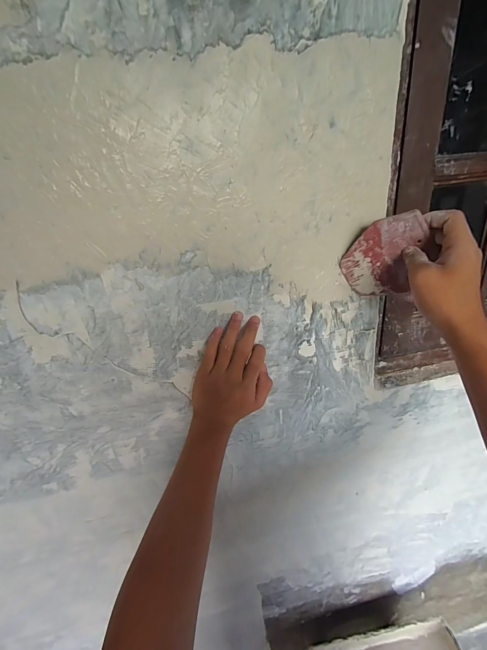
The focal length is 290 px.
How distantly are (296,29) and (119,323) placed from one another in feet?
1.132

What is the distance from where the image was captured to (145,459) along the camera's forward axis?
429mm

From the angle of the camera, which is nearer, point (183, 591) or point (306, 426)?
point (183, 591)

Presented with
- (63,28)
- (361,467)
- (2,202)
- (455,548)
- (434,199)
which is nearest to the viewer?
(63,28)

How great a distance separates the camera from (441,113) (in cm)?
35.4

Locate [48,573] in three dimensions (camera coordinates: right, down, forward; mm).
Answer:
(-318, 406, 459)

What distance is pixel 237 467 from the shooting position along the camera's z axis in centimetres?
46.7

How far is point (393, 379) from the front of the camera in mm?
478

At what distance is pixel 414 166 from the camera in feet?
1.220

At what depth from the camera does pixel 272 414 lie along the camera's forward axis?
1.443 feet

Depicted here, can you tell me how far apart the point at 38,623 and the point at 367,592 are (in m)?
0.749

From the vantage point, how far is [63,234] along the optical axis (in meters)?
0.297

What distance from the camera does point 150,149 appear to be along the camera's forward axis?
284 millimetres

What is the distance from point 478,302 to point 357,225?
15.5 cm

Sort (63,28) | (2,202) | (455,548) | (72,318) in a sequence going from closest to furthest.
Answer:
(63,28) < (2,202) < (72,318) < (455,548)

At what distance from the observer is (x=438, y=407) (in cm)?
49.7

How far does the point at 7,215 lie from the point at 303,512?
2.099 ft

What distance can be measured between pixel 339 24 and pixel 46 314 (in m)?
0.418

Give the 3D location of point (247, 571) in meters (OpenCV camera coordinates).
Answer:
(0.009, 0.529, 0.601)

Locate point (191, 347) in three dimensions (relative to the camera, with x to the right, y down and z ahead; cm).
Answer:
(-6.8, 3.0, 37.3)

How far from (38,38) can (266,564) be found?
85.9cm

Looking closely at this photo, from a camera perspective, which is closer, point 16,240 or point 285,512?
point 16,240
